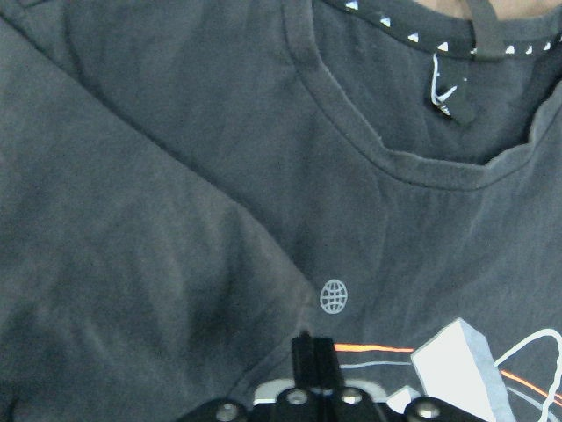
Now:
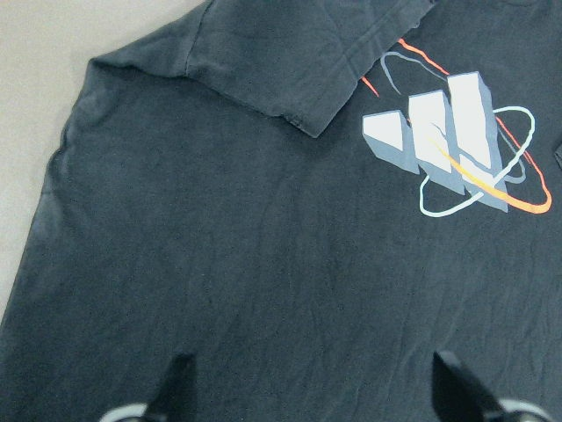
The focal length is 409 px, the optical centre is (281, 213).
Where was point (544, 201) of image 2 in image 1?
out of view
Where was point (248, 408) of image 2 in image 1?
out of view
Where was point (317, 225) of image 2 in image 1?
out of view
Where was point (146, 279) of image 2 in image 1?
out of view
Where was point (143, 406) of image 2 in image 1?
out of view
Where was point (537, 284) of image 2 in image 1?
out of view
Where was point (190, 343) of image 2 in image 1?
out of view
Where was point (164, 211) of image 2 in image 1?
out of view
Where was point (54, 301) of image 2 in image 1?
out of view
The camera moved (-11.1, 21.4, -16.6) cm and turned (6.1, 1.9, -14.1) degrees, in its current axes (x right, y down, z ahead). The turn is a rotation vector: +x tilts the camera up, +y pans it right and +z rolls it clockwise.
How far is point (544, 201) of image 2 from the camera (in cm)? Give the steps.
Match in image 1: out of view, so can't triangulate
Estimated depth: about 41.5 cm
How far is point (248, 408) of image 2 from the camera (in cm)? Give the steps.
Match in image 1: out of view, so can't triangulate
Estimated depth: about 31.2 cm
